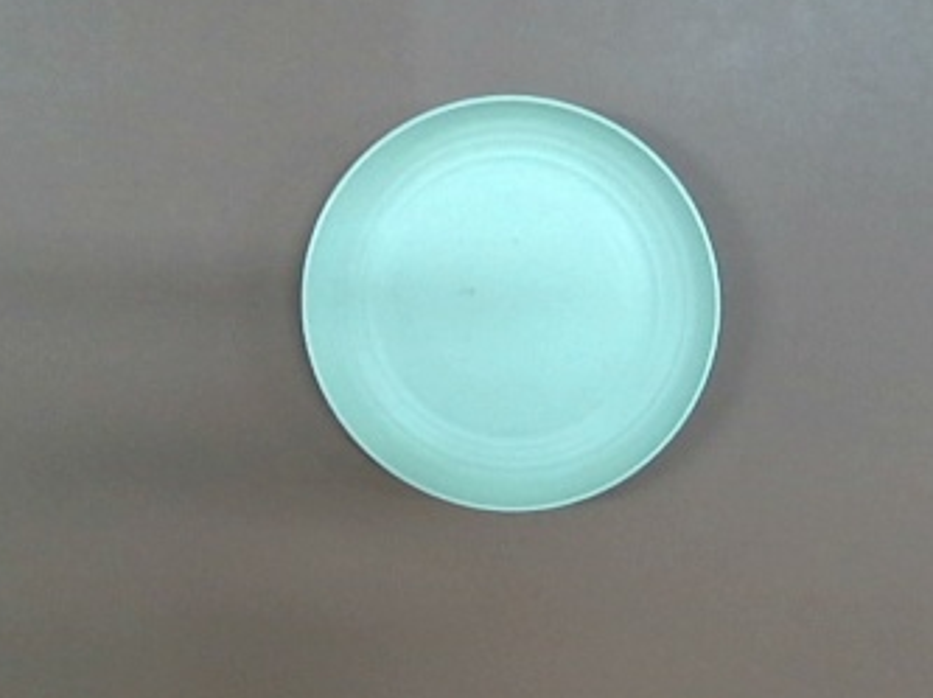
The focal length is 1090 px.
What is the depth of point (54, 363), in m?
0.625
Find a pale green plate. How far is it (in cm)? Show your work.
Position in the image: (511, 281)
Opposite edges: (303, 302), (718, 302)
Span in pixels = 718 - 303 = 415 px
True span: about 22.2 cm
Depth = focal length * true span / span in pixels = 1090 * 22.2 / 415 = 58.3 cm
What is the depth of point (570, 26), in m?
0.563
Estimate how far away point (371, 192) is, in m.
0.576
